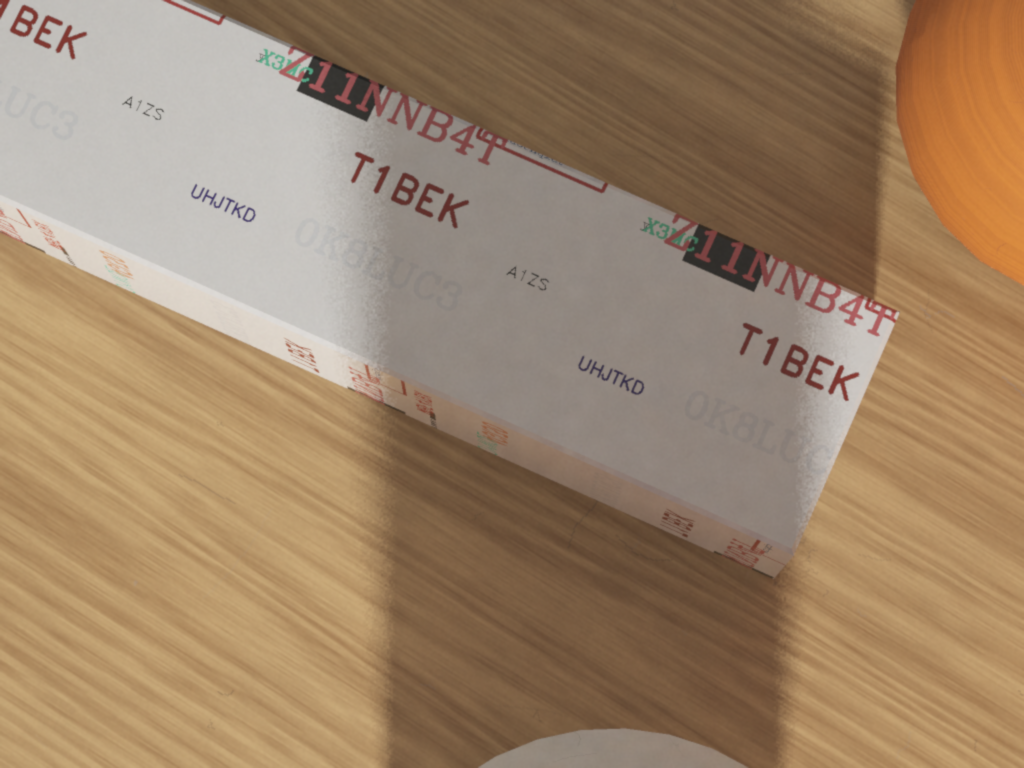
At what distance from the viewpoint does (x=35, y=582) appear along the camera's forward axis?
468 mm

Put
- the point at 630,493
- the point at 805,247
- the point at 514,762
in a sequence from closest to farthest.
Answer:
the point at 514,762 < the point at 630,493 < the point at 805,247

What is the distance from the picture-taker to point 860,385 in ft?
1.444

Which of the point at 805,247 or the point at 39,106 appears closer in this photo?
the point at 39,106

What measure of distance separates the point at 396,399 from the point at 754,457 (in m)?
0.064

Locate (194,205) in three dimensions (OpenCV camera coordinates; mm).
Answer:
(-52, -29, 445)

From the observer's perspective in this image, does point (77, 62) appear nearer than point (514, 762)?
No

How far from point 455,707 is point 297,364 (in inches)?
2.57

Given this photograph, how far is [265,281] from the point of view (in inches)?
17.44

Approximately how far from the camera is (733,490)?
437mm

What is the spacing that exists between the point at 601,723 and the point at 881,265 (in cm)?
9.4

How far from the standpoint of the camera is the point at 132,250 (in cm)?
44.4

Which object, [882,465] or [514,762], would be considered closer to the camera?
[514,762]

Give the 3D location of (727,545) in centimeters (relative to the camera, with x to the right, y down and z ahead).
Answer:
(3.6, 2.7, 45.5)

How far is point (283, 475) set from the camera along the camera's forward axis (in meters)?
0.472

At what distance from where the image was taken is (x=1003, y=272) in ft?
1.485

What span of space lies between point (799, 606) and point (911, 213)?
73 mm

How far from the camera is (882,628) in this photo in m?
0.467

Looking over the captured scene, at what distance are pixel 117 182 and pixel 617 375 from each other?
0.287 ft

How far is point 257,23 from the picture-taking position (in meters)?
0.487

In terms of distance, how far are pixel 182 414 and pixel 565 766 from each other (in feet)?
0.528

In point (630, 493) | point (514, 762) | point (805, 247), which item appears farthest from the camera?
point (805, 247)

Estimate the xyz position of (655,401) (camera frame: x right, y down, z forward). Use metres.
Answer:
(0.023, 0.003, 0.440)
